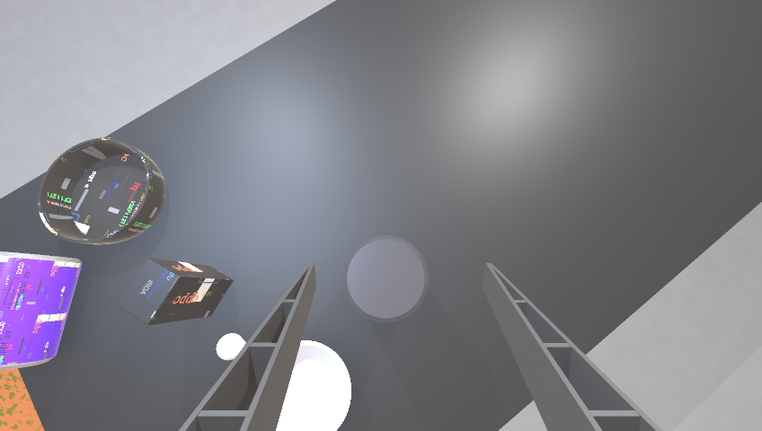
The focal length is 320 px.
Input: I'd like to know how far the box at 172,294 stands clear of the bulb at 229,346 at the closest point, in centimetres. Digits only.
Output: 3.1
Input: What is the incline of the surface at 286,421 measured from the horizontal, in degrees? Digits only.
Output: 60
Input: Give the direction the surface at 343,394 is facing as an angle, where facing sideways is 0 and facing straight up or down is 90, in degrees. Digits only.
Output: 30
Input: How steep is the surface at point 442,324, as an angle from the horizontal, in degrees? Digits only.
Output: 0
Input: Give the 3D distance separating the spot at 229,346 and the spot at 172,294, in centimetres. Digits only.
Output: 9.3
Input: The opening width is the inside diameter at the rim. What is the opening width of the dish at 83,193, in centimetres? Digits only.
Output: 12.1
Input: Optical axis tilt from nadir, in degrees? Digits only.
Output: 13
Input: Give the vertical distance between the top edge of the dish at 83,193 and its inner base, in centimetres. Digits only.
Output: 3.2
